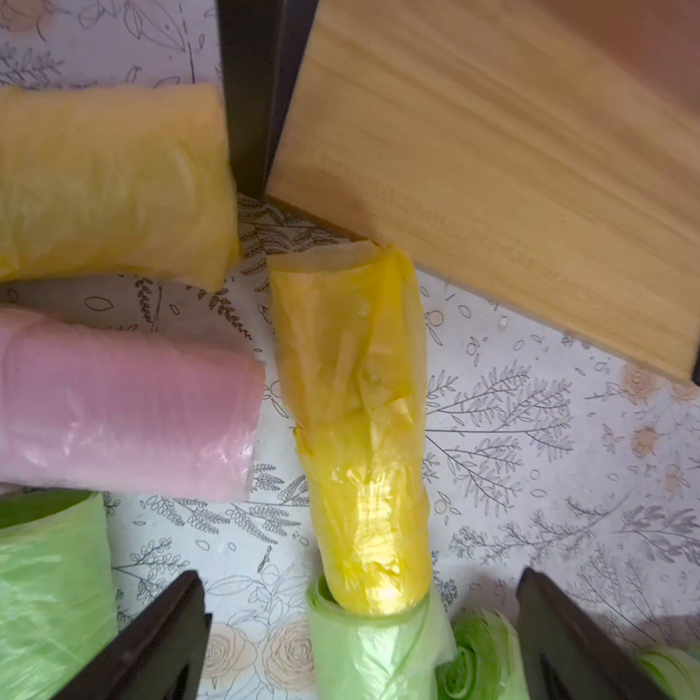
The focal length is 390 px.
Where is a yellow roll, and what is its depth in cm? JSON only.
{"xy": [349, 314], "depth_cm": 14.0}
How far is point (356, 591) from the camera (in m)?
0.158
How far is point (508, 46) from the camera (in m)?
0.193
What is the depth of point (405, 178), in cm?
18.4
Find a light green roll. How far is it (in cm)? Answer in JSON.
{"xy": [485, 674], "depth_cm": 18.3}
